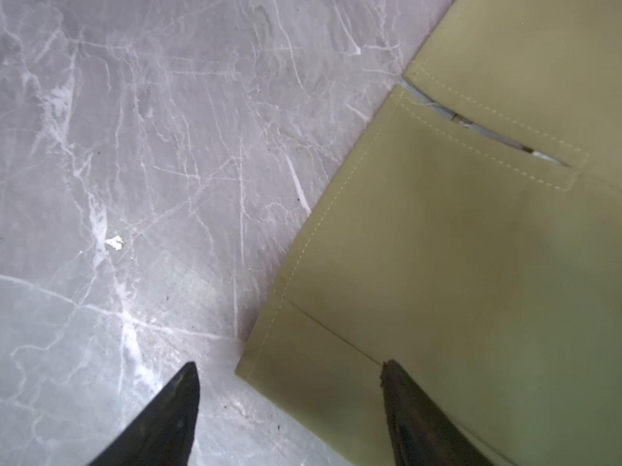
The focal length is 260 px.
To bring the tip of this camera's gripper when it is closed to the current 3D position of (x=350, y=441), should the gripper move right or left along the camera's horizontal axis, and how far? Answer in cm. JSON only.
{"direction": "right", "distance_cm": 2.4}

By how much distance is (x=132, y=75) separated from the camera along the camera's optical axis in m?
0.122

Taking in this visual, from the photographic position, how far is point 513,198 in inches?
5.11

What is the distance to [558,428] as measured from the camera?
11.9cm

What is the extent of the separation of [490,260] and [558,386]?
5.4 centimetres

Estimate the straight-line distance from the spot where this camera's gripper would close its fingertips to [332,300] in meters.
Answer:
0.041

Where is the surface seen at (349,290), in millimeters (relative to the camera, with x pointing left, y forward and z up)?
(-18, 130, -26)

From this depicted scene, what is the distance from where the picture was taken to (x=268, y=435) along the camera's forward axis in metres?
0.125

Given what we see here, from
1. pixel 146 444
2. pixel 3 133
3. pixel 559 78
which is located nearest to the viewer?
pixel 146 444

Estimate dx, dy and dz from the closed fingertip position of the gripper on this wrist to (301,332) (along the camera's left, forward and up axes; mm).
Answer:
(-2, 30, 4)

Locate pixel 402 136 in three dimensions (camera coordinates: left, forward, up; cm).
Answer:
(-4.7, 14.0, 4.7)

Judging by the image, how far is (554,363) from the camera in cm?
12.2

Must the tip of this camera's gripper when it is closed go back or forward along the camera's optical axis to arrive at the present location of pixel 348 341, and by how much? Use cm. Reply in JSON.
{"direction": "forward", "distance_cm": 3.1}

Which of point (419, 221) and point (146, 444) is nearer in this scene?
point (146, 444)

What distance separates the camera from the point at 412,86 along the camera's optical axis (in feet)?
0.469

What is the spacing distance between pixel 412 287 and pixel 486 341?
0.119ft

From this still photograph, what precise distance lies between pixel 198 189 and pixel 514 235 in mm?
152

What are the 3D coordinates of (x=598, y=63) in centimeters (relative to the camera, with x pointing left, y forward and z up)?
(-13.9, 13.6, 7.7)

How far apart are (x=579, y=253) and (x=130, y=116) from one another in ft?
0.705

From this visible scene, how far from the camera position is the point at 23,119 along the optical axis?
4.45 inches

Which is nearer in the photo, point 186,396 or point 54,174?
point 186,396

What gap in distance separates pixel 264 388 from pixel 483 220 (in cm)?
12.9

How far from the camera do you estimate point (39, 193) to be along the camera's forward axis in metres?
0.113

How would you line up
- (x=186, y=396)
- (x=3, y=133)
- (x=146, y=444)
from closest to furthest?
1. (x=146, y=444)
2. (x=186, y=396)
3. (x=3, y=133)

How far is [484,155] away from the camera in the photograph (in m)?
0.135

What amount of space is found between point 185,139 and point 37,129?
0.069 metres
